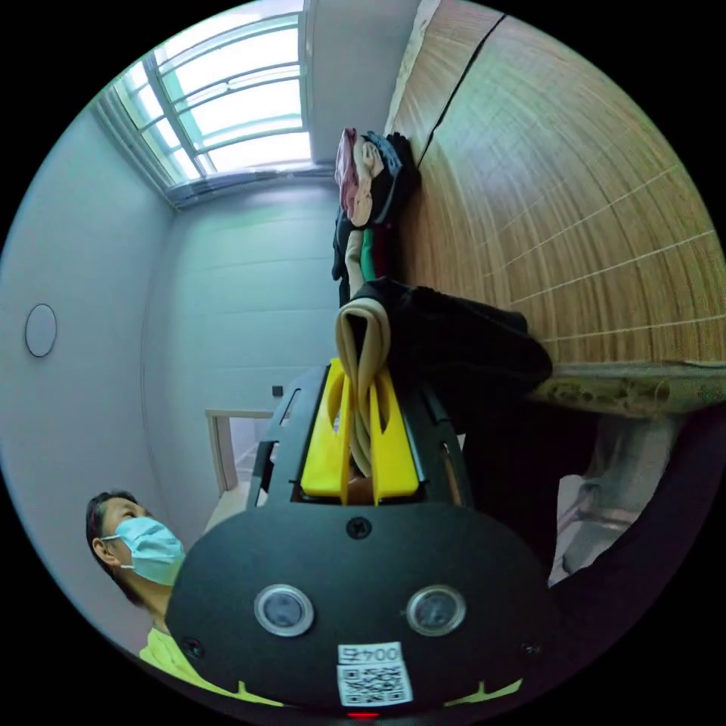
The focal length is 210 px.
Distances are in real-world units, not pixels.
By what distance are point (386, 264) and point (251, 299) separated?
1697 mm

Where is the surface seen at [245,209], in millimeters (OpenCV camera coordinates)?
(-1445, -1900, 1846)

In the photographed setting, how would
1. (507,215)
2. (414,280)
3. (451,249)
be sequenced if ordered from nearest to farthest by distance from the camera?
1. (507,215)
2. (451,249)
3. (414,280)

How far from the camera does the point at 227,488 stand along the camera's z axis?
1.916 m

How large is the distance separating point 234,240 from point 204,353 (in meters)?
1.320

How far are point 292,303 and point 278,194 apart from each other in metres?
1.460

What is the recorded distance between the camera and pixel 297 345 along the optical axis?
2.003 meters

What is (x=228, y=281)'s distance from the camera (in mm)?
1887

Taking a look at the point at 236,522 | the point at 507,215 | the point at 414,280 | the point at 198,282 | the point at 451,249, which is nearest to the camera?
the point at 236,522

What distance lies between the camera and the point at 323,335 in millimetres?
2023

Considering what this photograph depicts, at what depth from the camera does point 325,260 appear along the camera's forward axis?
2001 millimetres

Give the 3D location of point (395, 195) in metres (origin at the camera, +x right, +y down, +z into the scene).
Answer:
(0.112, -0.659, 0.638)

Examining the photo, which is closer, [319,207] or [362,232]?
[362,232]

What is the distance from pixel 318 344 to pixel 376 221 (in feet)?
4.536

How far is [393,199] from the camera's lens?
0.658 m

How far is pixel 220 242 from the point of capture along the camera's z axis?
1.839 meters

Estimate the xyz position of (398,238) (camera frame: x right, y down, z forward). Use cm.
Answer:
(14.8, -59.8, 85.3)

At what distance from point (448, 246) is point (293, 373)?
183.6 centimetres

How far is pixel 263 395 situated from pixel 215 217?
2291 millimetres

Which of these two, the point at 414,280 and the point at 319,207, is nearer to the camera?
the point at 414,280

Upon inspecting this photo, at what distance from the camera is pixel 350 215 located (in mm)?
743

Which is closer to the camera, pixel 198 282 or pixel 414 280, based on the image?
pixel 414 280

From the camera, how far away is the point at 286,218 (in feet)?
6.304
